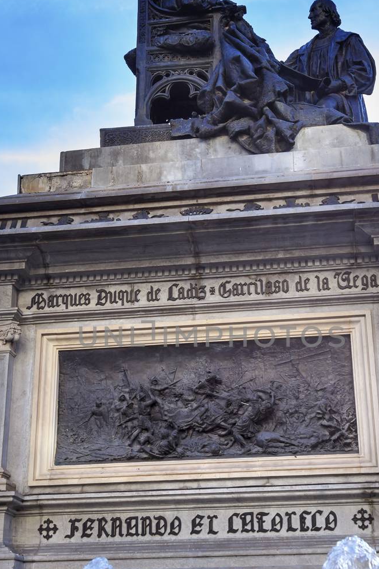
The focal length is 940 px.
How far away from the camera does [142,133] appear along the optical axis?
12085mm

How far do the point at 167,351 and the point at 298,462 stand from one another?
1.94 m

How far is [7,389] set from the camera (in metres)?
10.1

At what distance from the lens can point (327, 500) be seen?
9148 mm

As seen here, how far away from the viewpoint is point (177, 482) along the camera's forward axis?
9.51 m

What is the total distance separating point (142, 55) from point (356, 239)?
460 cm

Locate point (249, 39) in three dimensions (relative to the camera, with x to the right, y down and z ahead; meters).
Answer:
(0.81, -3.28, 12.78)

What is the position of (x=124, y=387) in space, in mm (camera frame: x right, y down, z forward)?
(-709, 1119, 10223)

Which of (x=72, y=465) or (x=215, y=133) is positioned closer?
(x=72, y=465)

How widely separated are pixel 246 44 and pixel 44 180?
3.25 meters

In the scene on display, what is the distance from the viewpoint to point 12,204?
11.1 m

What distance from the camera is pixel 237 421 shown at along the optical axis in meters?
9.77

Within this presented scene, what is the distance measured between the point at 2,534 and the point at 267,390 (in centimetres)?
308

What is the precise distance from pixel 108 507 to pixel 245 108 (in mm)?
5166

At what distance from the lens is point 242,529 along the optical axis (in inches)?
361

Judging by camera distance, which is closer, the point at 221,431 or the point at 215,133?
the point at 221,431

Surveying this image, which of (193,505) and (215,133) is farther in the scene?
(215,133)

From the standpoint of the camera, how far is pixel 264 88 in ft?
39.0

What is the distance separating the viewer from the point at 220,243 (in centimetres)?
1036

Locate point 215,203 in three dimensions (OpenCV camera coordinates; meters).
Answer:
(0.29, -0.92, 10.76)

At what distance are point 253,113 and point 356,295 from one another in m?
2.92
